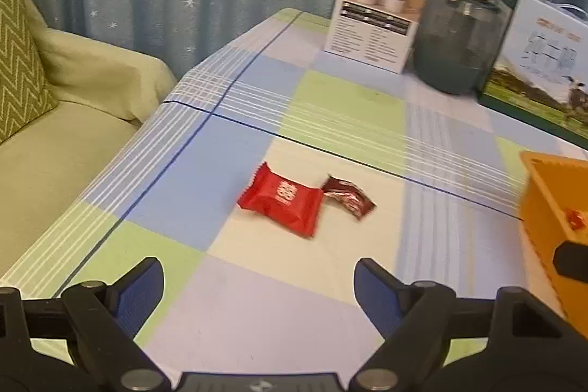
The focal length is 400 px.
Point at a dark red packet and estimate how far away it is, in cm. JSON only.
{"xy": [348, 196], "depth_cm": 35.8}
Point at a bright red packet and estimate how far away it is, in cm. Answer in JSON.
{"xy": [282, 198], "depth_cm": 32.9}
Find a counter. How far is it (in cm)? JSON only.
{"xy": [356, 106], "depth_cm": 50.6}
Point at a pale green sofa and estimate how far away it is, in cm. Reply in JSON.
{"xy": [0, 170], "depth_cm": 76.0}
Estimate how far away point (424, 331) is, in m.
0.074
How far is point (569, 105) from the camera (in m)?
0.523
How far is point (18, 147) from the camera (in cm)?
81.9
